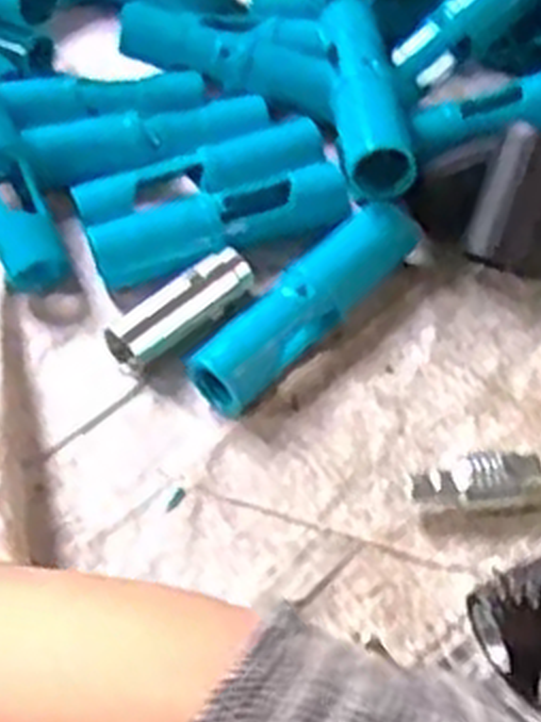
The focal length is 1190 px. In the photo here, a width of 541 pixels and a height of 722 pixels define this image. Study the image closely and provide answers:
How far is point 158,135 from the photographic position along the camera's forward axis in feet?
1.957

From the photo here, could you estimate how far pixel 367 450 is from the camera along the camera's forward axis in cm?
48.4

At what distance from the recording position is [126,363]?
51.3 centimetres

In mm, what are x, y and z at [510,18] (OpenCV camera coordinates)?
(121, -173, 602)

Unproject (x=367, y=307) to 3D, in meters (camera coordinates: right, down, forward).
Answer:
(0.044, -0.024, 0.534)

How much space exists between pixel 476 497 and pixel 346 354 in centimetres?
9.7

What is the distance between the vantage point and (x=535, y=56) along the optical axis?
0.609m

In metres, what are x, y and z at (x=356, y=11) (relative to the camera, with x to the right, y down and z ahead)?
(0.043, -0.173, 0.594)

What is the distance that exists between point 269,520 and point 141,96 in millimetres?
251

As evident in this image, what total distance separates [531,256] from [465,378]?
0.222ft

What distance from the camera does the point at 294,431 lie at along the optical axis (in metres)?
0.493

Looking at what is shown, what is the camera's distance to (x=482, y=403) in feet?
1.616

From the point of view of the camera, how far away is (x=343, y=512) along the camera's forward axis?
0.466 metres

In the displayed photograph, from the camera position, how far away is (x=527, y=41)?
60.8 cm

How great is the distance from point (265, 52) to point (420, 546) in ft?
0.911

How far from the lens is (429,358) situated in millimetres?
511

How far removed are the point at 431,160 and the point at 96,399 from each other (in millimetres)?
184
